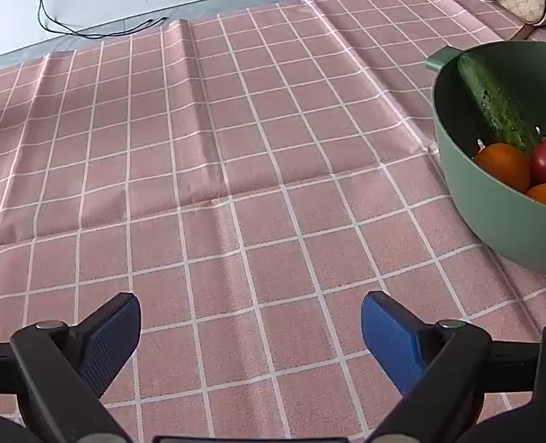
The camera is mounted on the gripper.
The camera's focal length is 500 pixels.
What's the spatial distance between the spot at pixel (235, 15) and the spot at pixel (141, 12)?
(A) 119.6 cm
(B) 55.2 cm
(C) 11.7 cm
(D) 25.4 cm
A

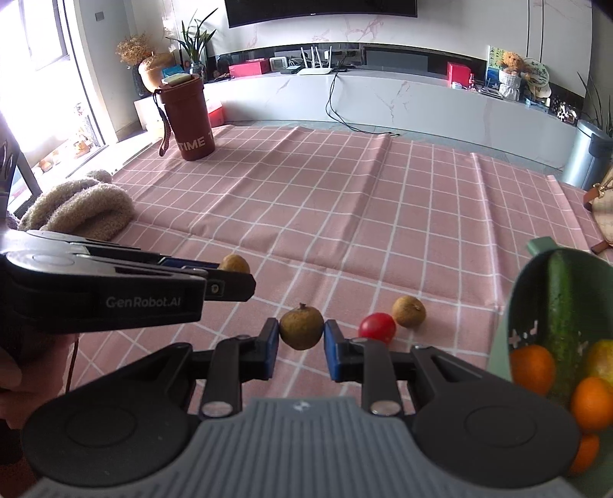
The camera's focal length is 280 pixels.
What's the spatial distance between the spot at pixel (540, 242) and the spot at pixel (152, 287)?
(A) 73.0 cm
(B) 42.0 cm
(C) 13.9 cm
(D) 24.2 cm
D

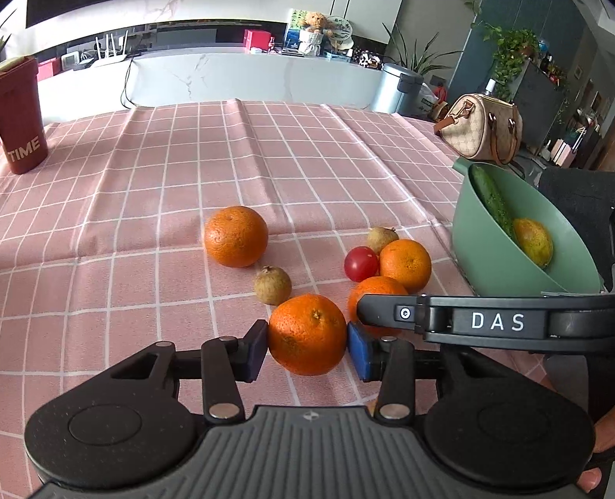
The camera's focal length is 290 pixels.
What's the spatial distance between the spot at pixel (415, 45) and the spot at pixel (298, 323)?
(A) 55.5 cm
(B) 234.1 cm
(C) 114.0 cm
(D) 480.9 cm
B

